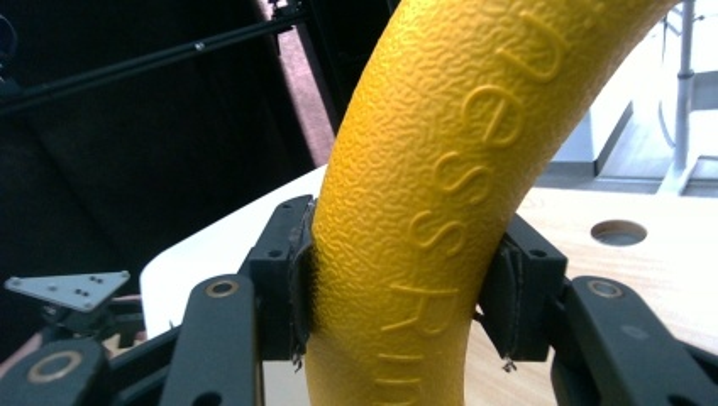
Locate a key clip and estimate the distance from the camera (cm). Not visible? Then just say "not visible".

not visible

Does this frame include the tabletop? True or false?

true

